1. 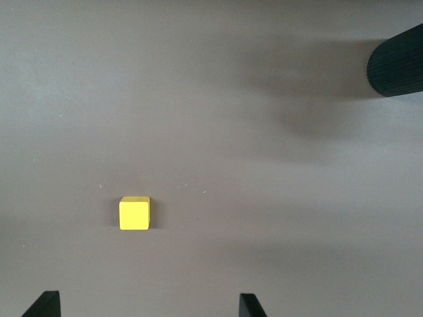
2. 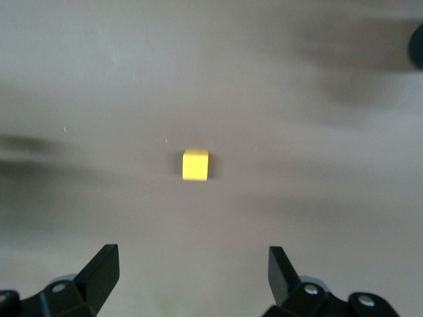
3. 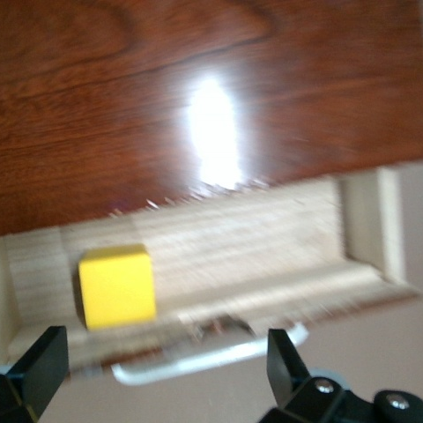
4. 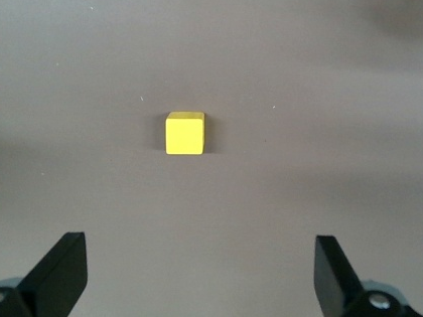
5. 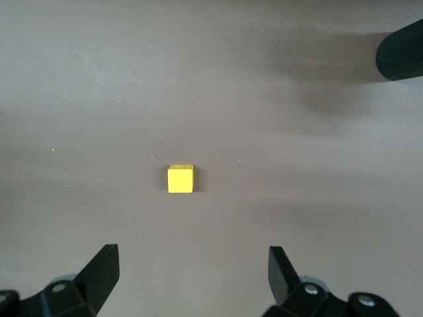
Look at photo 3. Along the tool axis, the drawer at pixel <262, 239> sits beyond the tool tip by 14.7 cm.
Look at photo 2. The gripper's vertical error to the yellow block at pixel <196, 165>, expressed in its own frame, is 0.8 cm up.
